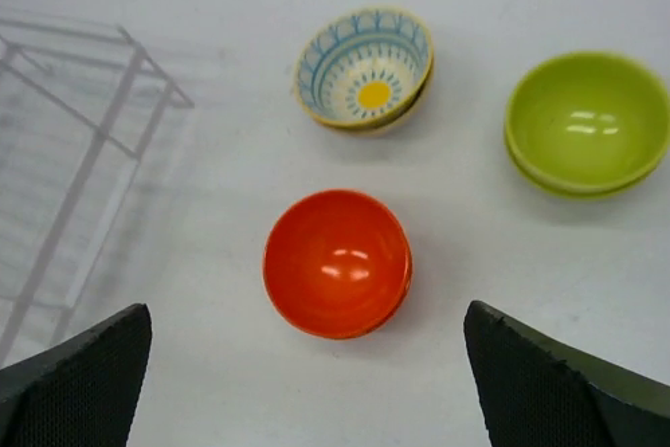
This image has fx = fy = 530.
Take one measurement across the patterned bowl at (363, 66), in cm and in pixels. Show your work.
Physical span ≈ 12.2 cm
Edge pixels: (300, 100), (430, 35)
Span in pixels = √((430 - 300)² + (100 - 35)²) = 145 px
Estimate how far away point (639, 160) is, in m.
0.38
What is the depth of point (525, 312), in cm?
41.5
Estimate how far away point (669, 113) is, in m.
0.36
